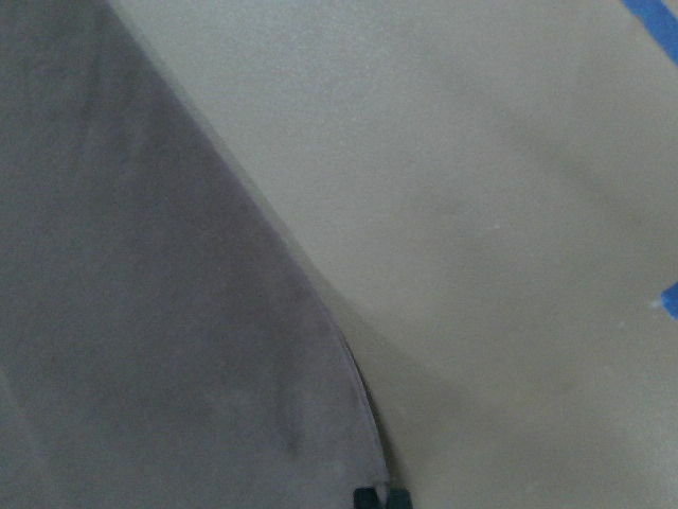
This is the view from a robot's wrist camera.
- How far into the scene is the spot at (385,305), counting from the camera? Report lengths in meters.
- 0.185 m
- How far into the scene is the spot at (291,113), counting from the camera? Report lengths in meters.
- 0.195 m
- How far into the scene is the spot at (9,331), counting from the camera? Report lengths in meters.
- 0.206 m
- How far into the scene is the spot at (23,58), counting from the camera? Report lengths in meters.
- 0.212 m
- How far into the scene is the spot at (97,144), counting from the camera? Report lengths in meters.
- 0.205 m
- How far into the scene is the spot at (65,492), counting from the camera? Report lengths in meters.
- 0.199 m
